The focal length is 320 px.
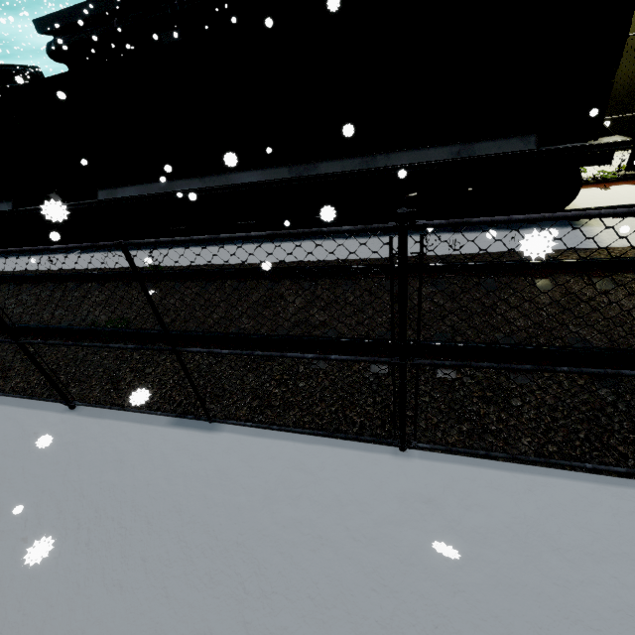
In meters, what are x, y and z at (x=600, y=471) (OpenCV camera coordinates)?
(2.26, 1.23, 2.53)

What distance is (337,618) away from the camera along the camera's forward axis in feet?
6.84

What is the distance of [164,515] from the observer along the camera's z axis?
279 centimetres

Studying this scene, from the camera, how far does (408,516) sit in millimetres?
2473

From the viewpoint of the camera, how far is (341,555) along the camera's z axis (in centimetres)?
233

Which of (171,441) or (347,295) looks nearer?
(171,441)

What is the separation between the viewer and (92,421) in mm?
3908

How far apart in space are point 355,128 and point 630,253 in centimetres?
516

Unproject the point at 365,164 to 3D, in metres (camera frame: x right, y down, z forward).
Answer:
(0.97, -3.08, 6.38)

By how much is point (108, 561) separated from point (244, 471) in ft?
4.10

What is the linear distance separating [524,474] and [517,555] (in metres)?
0.65

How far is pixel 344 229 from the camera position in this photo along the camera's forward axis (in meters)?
1.90

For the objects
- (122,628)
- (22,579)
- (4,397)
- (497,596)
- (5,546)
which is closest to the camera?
(497,596)

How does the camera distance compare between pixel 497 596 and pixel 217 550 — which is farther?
pixel 217 550

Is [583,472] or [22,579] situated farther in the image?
[22,579]

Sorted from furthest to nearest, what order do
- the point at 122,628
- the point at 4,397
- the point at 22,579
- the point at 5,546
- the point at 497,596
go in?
the point at 4,397 → the point at 5,546 → the point at 22,579 → the point at 122,628 → the point at 497,596

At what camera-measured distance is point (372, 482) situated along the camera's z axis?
2746 millimetres

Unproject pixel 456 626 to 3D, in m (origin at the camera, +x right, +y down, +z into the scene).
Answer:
(0.86, 1.90, 1.95)

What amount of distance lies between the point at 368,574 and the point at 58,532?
9.91 ft

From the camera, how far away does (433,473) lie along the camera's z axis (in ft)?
8.92

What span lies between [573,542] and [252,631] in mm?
2276

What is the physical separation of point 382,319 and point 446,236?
3.20 metres

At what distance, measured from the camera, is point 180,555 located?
8.27 feet
